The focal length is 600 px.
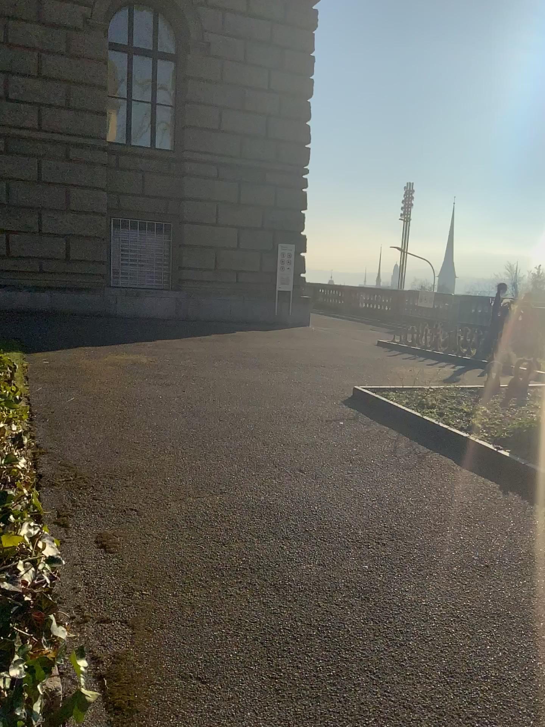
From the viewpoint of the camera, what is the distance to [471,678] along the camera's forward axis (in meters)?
2.12

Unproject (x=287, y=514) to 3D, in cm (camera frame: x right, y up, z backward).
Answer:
(8, -88, -334)

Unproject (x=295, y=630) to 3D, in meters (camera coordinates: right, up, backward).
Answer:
(0.09, -1.06, -2.32)

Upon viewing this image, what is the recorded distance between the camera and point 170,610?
94.1 inches

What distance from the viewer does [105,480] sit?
3.61 metres

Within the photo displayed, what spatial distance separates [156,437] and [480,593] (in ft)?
8.51

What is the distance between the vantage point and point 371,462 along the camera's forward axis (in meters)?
4.30

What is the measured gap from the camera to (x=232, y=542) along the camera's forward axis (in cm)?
297

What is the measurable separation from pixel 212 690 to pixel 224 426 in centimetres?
299

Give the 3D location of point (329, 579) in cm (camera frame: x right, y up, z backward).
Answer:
(26, -100, -270)

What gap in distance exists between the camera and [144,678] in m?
2.03

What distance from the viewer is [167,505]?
3.33 meters

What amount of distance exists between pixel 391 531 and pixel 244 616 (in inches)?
44.8

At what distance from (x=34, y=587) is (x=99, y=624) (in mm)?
1554

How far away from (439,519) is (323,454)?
1.18 metres

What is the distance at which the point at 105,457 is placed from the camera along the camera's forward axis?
399 cm

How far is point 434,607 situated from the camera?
8.33 ft
